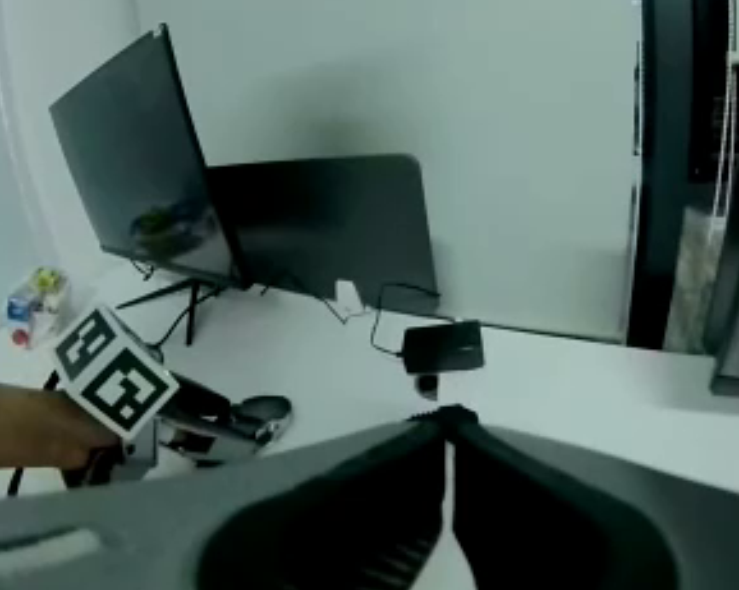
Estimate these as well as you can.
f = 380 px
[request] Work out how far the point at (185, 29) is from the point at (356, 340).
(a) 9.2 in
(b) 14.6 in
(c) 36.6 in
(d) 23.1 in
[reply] c
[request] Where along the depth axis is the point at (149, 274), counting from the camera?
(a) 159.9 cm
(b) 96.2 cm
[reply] b
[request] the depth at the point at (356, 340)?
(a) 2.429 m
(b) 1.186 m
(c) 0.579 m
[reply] c
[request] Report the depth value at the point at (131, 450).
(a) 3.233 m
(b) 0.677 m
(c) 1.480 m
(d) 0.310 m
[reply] d
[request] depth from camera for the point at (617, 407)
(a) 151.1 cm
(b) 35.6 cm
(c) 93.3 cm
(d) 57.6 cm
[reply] b
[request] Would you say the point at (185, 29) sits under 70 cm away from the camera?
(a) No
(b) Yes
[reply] a
